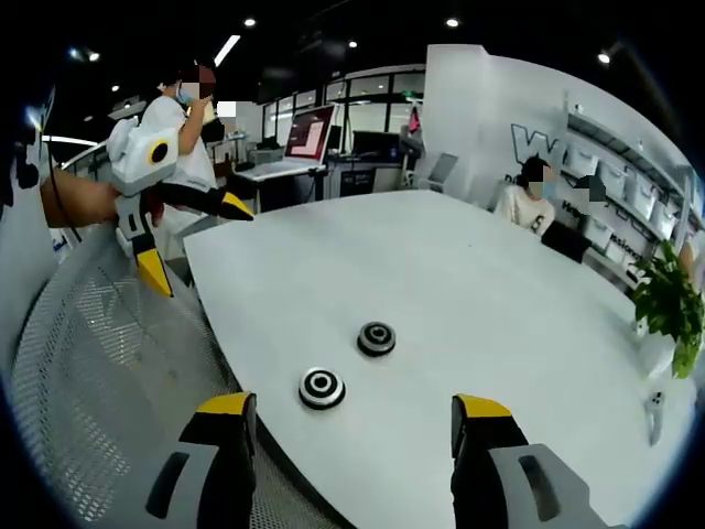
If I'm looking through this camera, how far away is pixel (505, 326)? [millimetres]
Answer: About 314 millimetres
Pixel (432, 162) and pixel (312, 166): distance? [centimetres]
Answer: About 196.0 centimetres
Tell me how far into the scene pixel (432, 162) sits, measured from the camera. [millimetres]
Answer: About 2167 millimetres
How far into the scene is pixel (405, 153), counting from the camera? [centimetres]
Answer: About 225.3 centimetres
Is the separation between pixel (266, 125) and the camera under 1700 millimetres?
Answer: No
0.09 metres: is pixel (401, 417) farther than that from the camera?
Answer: Yes
